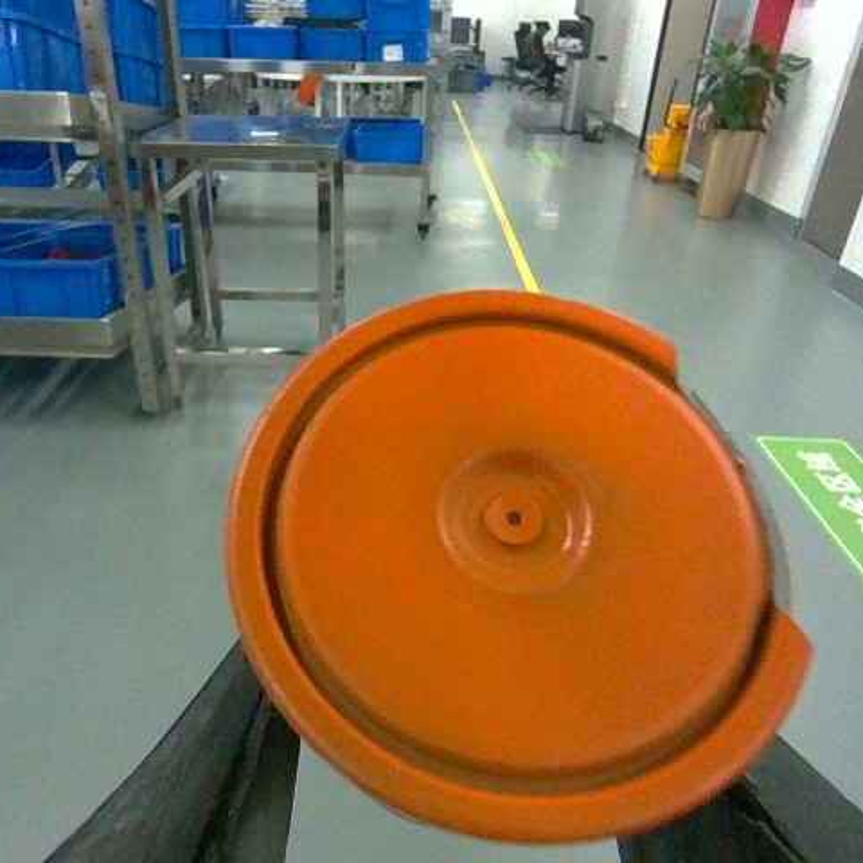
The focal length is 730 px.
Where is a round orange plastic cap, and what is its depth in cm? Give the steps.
Position in the image: (504, 561)
Edges: (254, 664), (750, 487)
Apparent size = √((750 − 254)² + (664 − 487)²) = 527 px
Real size ≈ 4.8 cm
Distance = focal length × real size ÷ apparent size = 730 × 4.8 ÷ 527 = 6.6 cm
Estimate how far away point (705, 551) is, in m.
0.07
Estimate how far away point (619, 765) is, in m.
0.06
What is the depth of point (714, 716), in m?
0.06
